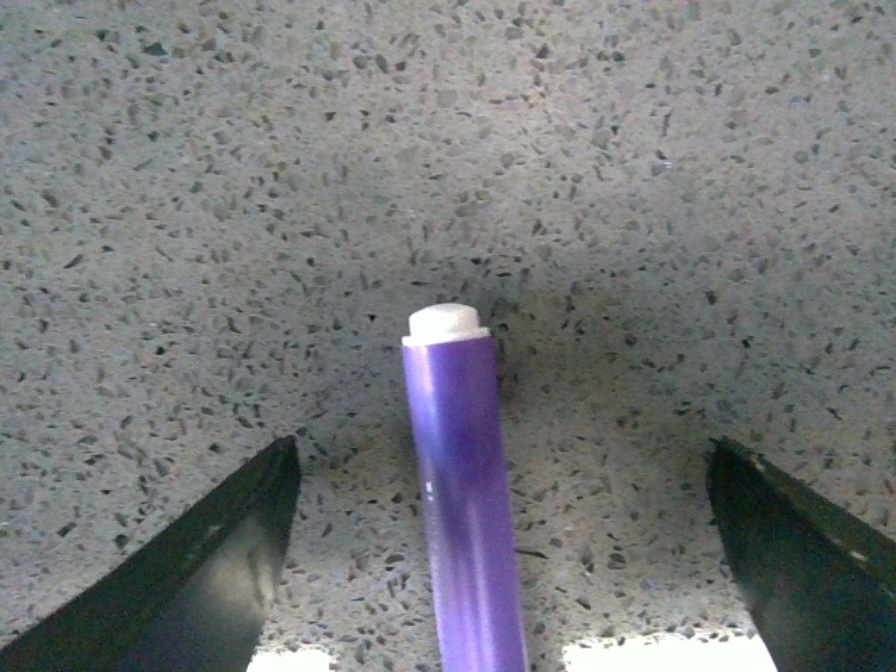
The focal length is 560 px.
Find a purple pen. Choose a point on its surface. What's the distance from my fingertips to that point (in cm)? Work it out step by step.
Where the fingertips would meet: pixel (496, 461), depth ≈ 10.2 cm
Purple pen: pixel (450, 350), depth ≈ 9.0 cm
Ahead = object depth − fingertip depth = 9.0 − 10.2 = -1.2 cm
Right of the fingertips ≈ -0.9 cm
Down from the fingertips ≈ -2.0 cm
Distance = √(ahead² + right² + down²) = √((-1.2)² + (-0.9)² + (-2.0)²) = 2.5 cm
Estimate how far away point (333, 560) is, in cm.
10.3
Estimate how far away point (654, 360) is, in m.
0.102
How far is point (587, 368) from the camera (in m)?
0.102
